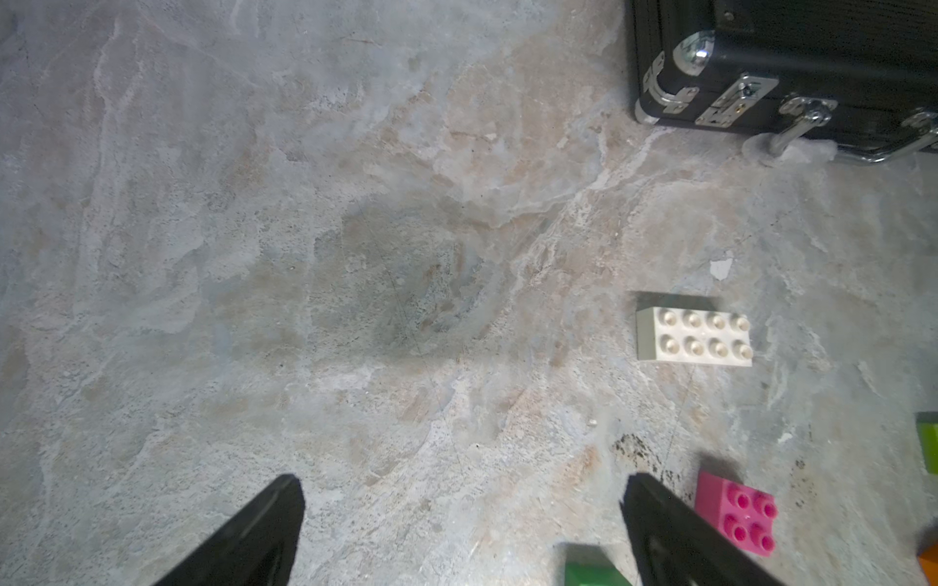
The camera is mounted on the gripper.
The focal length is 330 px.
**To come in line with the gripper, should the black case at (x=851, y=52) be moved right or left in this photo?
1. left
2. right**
1

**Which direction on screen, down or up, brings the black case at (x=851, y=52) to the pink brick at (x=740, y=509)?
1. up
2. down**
2

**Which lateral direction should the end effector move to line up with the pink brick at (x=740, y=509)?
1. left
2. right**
2

